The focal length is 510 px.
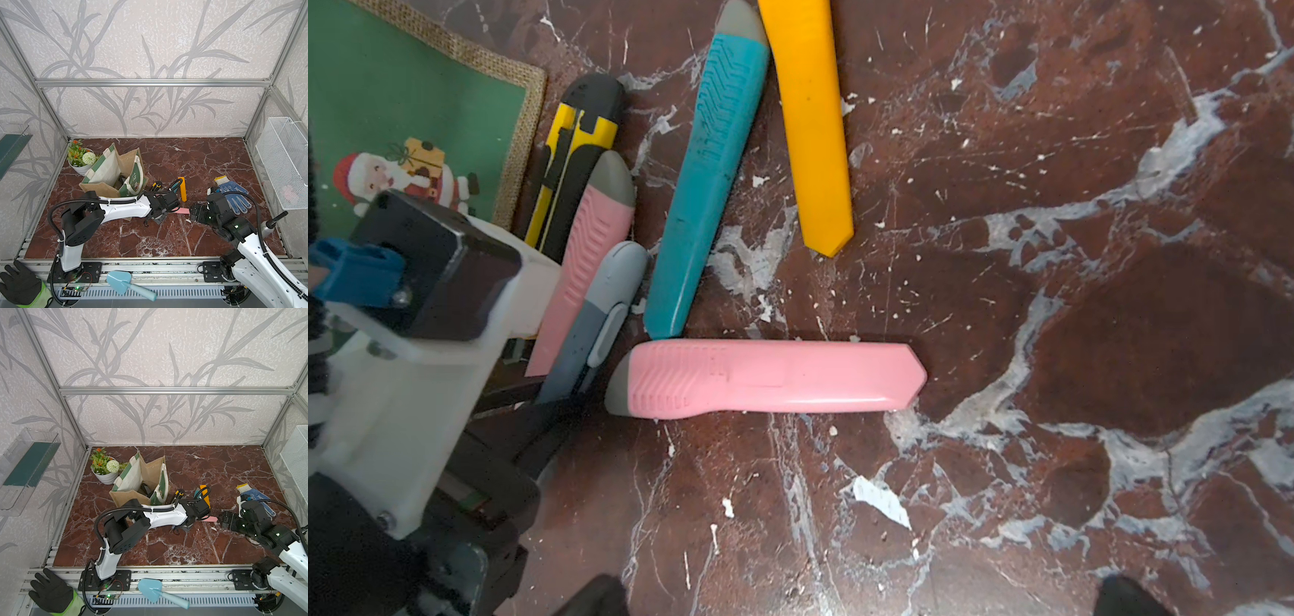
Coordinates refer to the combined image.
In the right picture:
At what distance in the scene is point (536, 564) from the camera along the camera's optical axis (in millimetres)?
295

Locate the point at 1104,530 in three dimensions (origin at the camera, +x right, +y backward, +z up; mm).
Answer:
(103, -163, -70)

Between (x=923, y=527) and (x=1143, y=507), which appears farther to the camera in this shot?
(x=923, y=527)

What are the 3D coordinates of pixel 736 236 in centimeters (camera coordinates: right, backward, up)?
(-2.9, -25.3, 3.2)

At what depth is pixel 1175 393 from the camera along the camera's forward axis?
157 millimetres

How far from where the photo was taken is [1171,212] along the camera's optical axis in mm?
162

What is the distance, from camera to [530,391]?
0.263m

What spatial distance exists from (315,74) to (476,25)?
13.2cm

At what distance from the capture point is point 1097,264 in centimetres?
17.2

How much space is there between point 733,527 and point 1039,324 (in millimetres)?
156

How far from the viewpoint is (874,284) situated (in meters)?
0.214

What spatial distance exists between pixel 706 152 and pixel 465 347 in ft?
0.419

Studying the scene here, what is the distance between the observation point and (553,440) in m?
0.265

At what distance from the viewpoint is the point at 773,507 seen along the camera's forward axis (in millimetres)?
227

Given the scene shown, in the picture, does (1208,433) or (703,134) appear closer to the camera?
(1208,433)

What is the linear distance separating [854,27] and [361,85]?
256 millimetres

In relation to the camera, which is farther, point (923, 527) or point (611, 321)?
point (611, 321)
